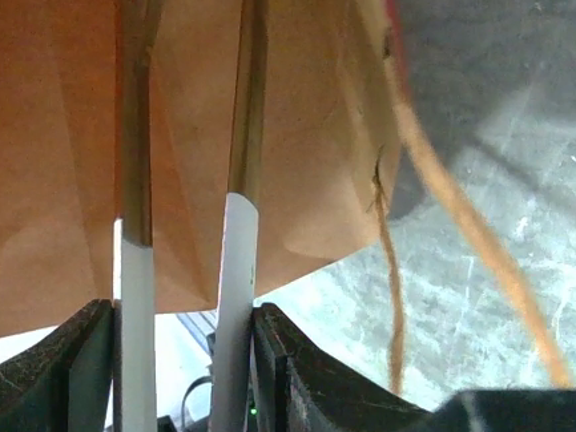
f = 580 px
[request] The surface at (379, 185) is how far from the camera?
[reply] The depth is 23.0 cm.
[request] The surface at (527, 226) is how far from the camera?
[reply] The depth is 17.8 cm.
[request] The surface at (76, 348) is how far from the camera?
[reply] The depth is 10.3 cm.
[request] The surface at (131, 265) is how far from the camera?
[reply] The depth is 13.5 cm.
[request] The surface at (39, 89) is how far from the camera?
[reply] The depth is 24.0 cm.
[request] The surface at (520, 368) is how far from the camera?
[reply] The depth is 20.1 cm.
